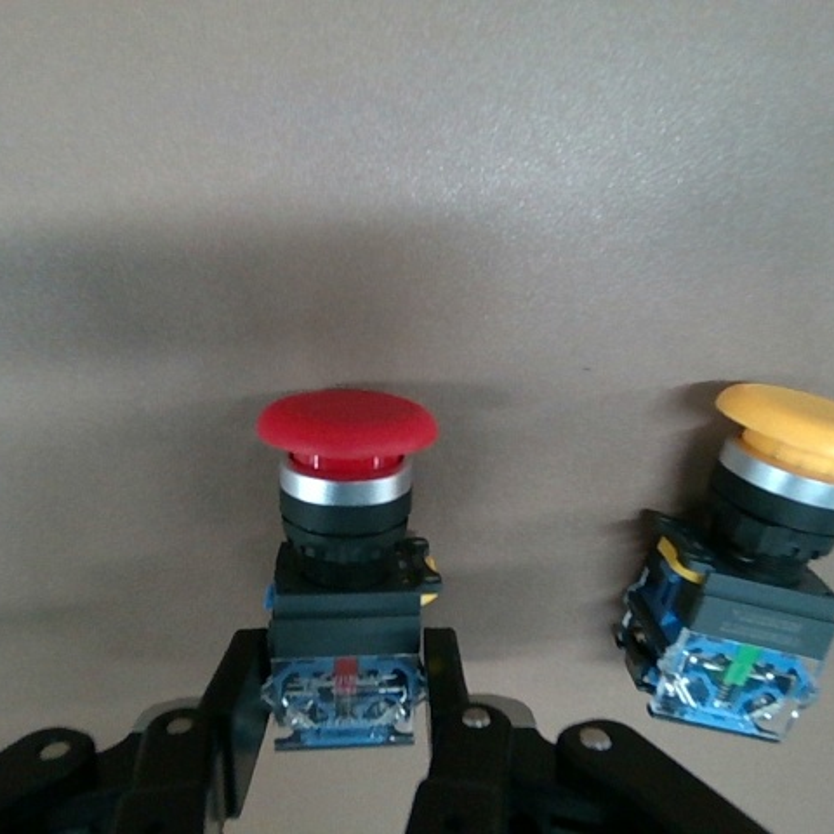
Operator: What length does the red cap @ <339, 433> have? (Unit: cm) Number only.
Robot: 3.8
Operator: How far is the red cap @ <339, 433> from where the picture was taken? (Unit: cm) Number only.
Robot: 14.0
